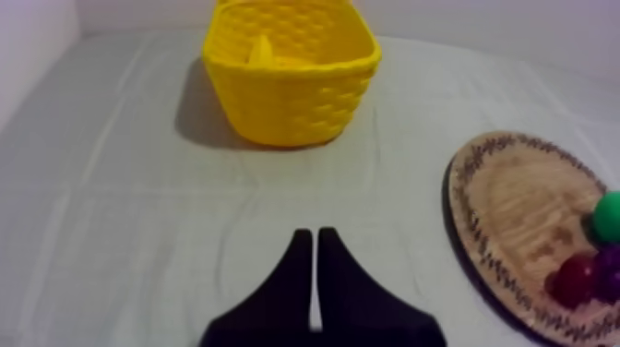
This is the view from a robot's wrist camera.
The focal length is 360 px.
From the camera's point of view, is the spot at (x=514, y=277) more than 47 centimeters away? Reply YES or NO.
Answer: NO
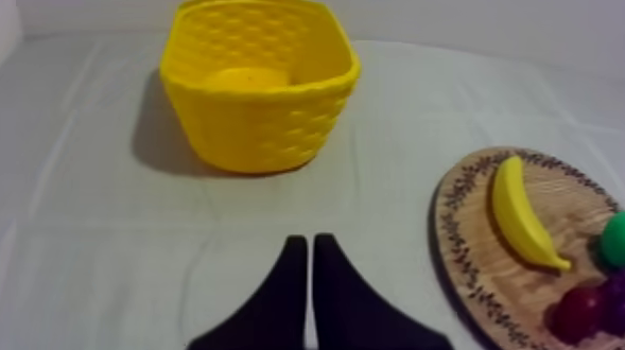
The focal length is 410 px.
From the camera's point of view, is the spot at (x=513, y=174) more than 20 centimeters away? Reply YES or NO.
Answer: YES
